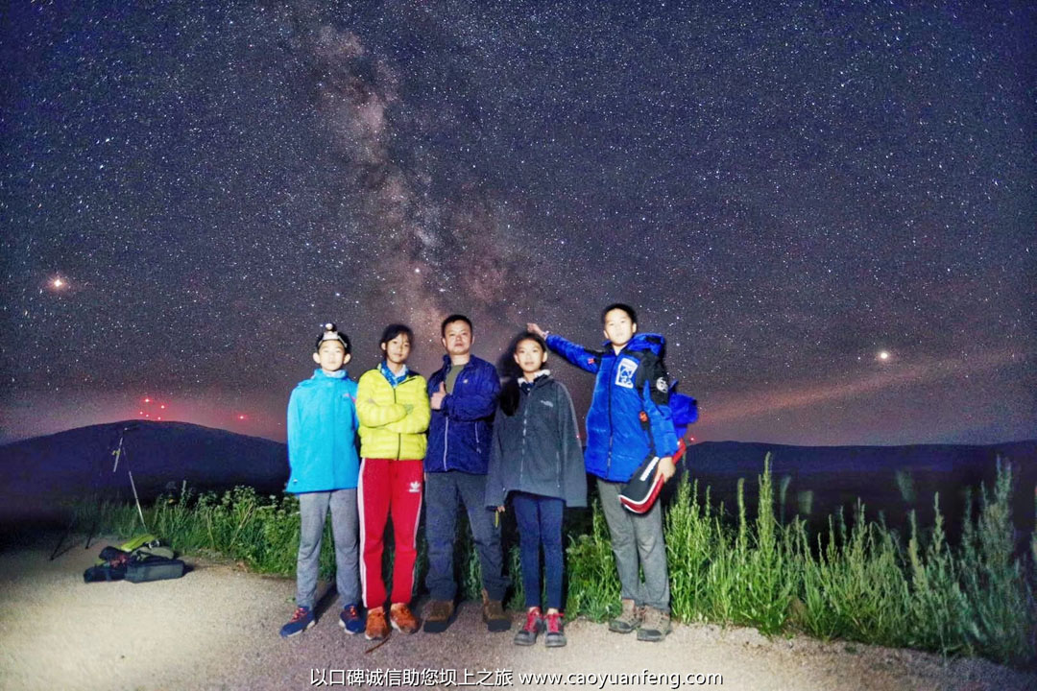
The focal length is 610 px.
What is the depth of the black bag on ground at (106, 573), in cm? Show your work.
Edges: (82, 574), (125, 571)
Real size ≈ 38.0 cm
Size in pixels = √((125 − 82)² + (574 − 571)²) = 43 px
Depth = focal length × real size / size in pixels = 610 × 38.0 / 43 = 539.1 cm
